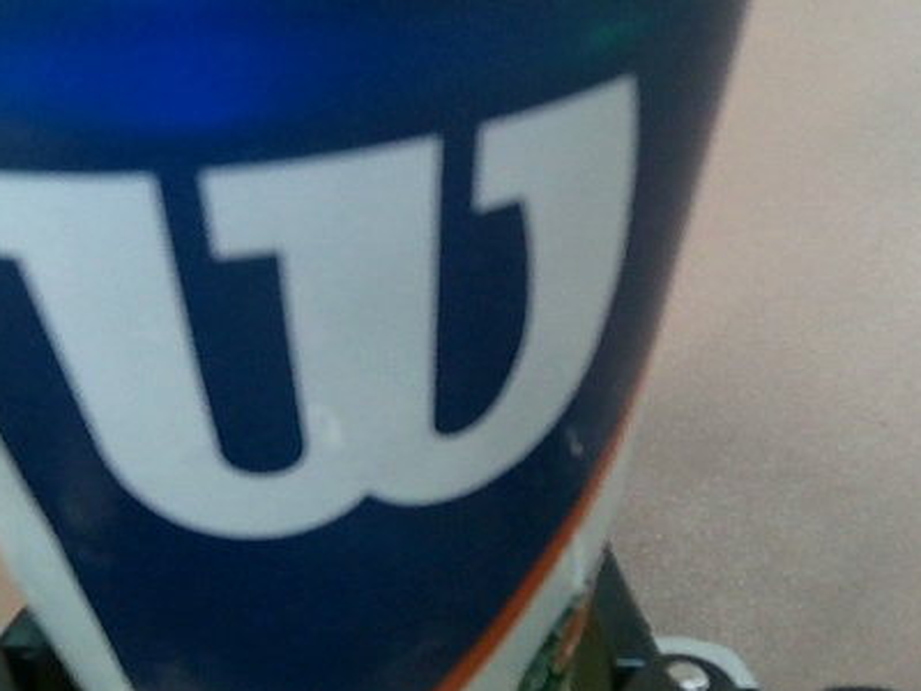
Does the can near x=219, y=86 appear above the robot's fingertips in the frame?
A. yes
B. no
A

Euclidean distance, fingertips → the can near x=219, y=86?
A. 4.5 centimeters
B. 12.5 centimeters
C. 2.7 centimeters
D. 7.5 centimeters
B

